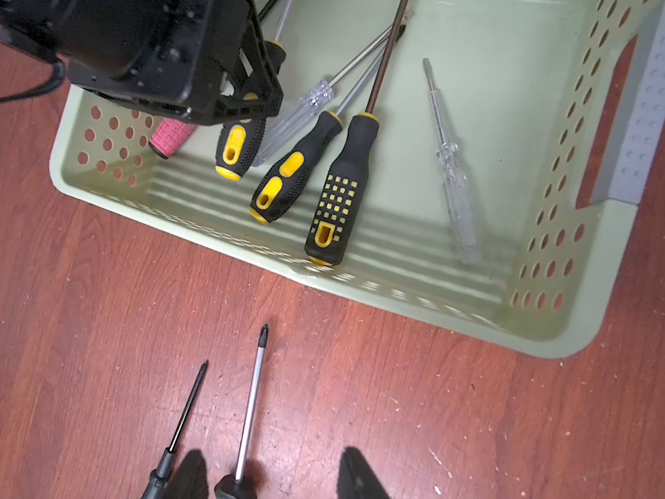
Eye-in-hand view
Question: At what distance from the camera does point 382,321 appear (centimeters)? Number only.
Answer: 25.5

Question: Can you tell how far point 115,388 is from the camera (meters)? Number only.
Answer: 0.277

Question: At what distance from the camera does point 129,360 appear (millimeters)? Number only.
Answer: 278

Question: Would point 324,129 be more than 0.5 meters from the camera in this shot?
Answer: nope

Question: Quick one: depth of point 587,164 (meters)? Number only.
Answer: 0.193

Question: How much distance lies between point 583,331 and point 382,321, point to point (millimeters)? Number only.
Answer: 113

